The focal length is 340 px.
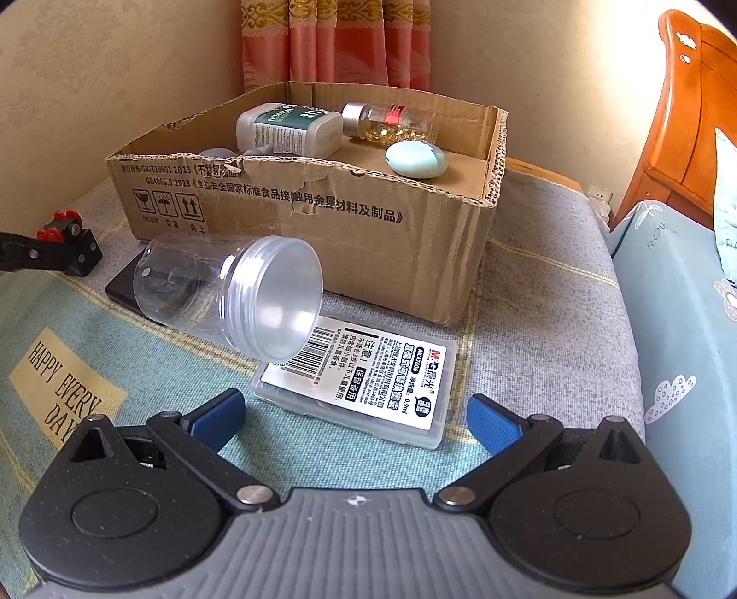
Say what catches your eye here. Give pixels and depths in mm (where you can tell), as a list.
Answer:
- clear lead case (364, 380)
- blue cushion (681, 322)
- wooden headboard (691, 115)
- cardboard box (323, 216): 152 mm
- capsule vial (391, 122): 289 mm
- mint oval case (416, 159): 253 mm

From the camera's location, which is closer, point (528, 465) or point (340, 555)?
point (340, 555)

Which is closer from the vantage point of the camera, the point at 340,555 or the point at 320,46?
the point at 340,555

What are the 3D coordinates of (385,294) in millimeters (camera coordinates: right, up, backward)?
(15, 11, -172)

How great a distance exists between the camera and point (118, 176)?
0.594 feet

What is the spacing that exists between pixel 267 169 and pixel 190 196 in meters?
0.062

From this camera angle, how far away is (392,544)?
0.045m

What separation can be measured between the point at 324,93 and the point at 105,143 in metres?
0.289

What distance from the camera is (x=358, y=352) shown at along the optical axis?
0.158 m

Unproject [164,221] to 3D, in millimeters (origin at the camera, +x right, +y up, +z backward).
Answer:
(-128, 63, -198)

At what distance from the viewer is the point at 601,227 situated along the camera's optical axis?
286 millimetres

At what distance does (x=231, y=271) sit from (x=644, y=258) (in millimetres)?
861

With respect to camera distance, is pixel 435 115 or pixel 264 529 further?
pixel 435 115

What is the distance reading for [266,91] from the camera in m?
0.306

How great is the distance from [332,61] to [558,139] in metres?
0.737

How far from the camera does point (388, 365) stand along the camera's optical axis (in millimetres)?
154

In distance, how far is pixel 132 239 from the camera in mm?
235

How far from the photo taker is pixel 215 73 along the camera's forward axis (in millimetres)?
434
